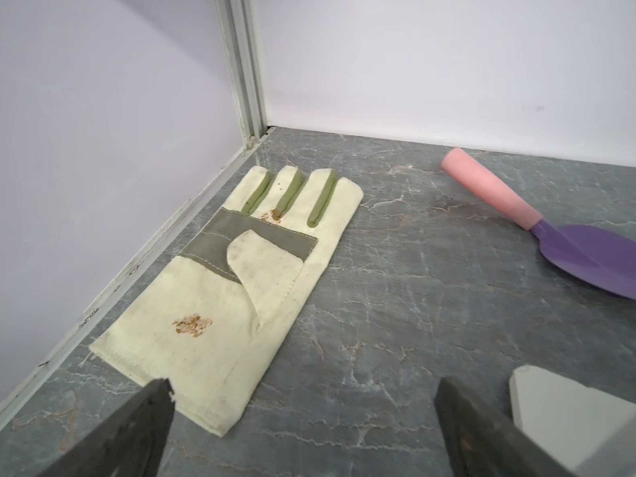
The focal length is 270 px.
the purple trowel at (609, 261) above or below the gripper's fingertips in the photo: above
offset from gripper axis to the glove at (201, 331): left: 74 mm / down: 66 mm
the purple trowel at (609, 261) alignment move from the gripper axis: right: 252 mm / down: 26 mm
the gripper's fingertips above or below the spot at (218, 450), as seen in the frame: above
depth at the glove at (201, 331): 210 mm
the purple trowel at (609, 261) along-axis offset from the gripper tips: 127 mm
